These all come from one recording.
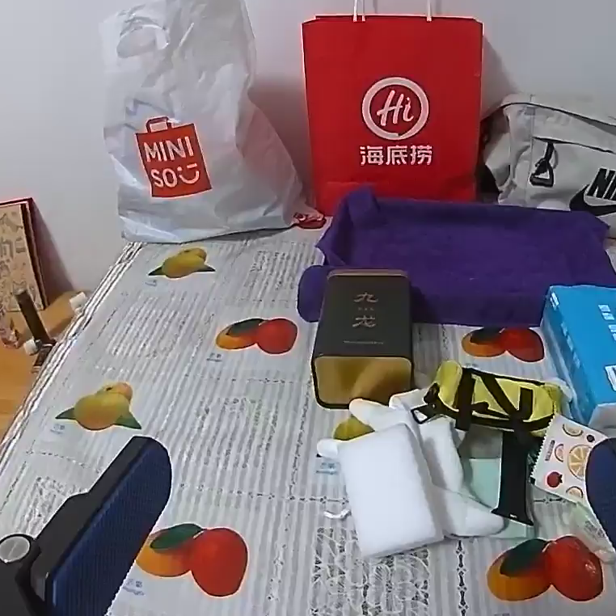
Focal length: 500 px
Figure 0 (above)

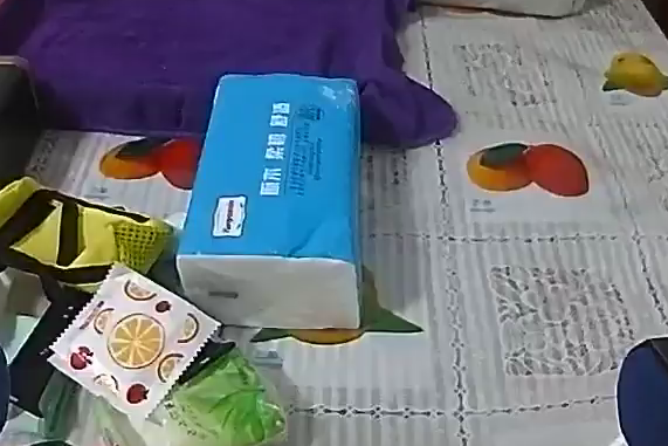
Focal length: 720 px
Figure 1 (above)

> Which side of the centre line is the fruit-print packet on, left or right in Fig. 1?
left
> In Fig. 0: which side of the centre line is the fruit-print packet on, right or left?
right
